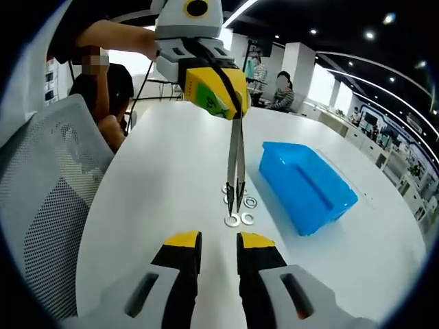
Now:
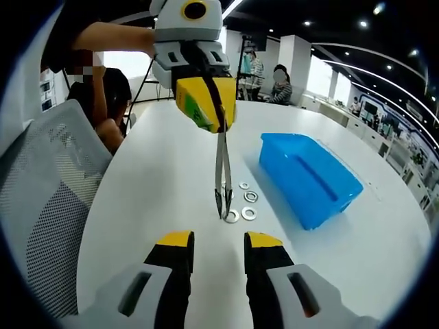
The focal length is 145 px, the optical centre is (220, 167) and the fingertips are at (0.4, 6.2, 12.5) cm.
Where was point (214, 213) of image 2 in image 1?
[216, 215]
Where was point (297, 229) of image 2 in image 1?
[293, 234]
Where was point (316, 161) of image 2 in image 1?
[314, 170]
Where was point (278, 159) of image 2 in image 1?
[278, 167]
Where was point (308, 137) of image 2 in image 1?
[307, 147]
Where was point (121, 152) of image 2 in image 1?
[123, 149]
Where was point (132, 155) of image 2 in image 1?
[134, 153]
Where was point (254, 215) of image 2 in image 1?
[252, 220]
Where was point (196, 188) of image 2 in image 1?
[198, 190]
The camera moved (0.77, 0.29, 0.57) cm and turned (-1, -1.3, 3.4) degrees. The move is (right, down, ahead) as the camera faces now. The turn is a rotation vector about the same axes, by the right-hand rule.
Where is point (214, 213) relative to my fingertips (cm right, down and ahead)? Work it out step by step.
Match in image 1: (216, 215)
Lens distortion: small
Corrected for the turn = (216, 215) rotated by (1, 1.3, -3.4) degrees = (222, 212)
Parallax in x = 222 - 214 = 8 px, too small to triangulate
Estimated depth ~ 16.5 cm
Right of the camera ~ -0.7 cm
Down from the camera ~ 5.5 cm
Offset = (right, down, depth) - fingertips = (-0.7, 5.5, 16.5) - (0.4, 6.2, 12.5) = (-1.1, -0.7, 4.0) cm
Would closing now pinch that exact spot? no
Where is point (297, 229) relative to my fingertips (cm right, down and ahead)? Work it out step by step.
Match in image 1: (293, 234)
Lens distortion: too large to triangulate
Estimated depth ~ 15.0 cm
Right of the camera ~ 9.6 cm
Down from the camera ~ 7.7 cm
Offset = (right, down, depth) - fingertips = (9.6, 7.7, 15.0) - (0.4, 6.2, 12.5) = (9.2, 1.5, 2.5) cm
Would closing now pinch that exact spot? no
